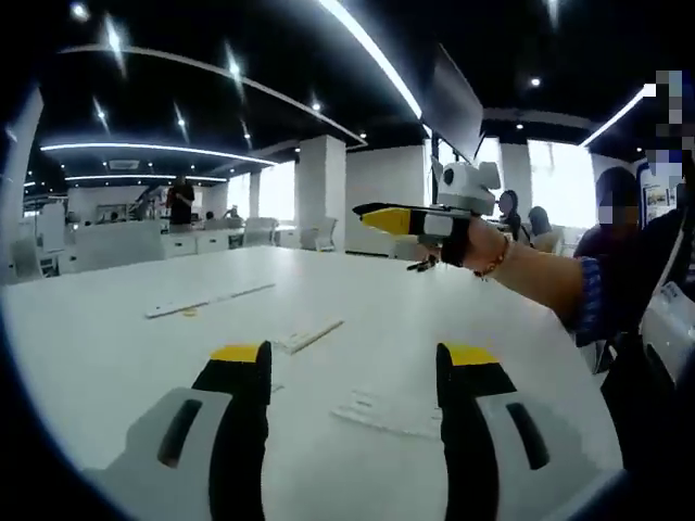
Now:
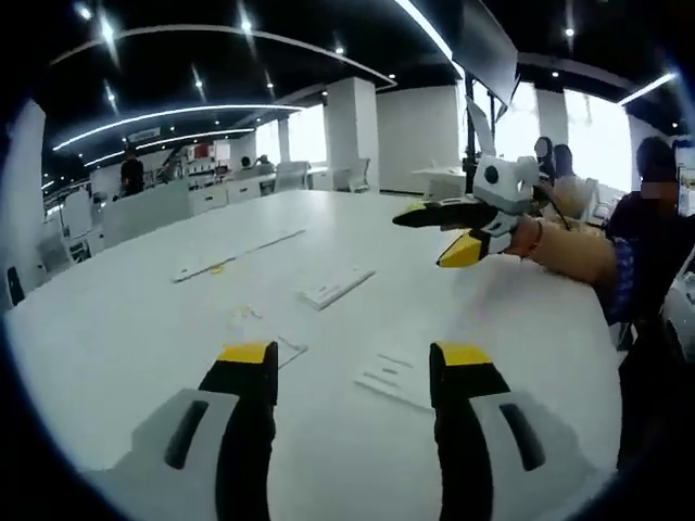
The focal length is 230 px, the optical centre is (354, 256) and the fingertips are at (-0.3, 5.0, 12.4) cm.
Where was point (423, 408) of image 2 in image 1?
[403, 433]
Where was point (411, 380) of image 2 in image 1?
[387, 410]
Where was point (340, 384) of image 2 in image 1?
[317, 415]
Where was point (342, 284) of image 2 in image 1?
[313, 332]
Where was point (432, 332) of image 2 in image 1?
[406, 367]
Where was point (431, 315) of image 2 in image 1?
[402, 353]
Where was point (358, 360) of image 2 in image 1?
[334, 396]
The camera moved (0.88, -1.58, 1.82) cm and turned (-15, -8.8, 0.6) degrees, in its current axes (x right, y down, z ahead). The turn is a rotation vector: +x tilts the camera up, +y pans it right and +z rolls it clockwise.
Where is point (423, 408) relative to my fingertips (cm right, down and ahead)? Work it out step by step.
Same point in image 1: (403, 433)
Lens distortion: too large to triangulate
Depth by eye ≈ 13.1 cm
Right of the camera ≈ 4.9 cm
Down from the camera ≈ 10.8 cm
Offset = (right, down, depth) - fingertips = (4.9, 10.8, 13.1) - (-0.3, 5.0, 12.4) = (5.2, 5.8, 0.7) cm
Between the fingers? no
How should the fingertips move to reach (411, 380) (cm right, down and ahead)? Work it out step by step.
Same point in image 1: (387, 410)
Lens distortion: too large to triangulate
Depth by eye ≈ 15.7 cm
Right of the camera ≈ 4.4 cm
Down from the camera ≈ 9.7 cm
Offset = (right, down, depth) - fingertips = (4.4, 9.7, 15.7) - (-0.3, 5.0, 12.4) = (4.7, 4.7, 3.3) cm
Between the fingers? no
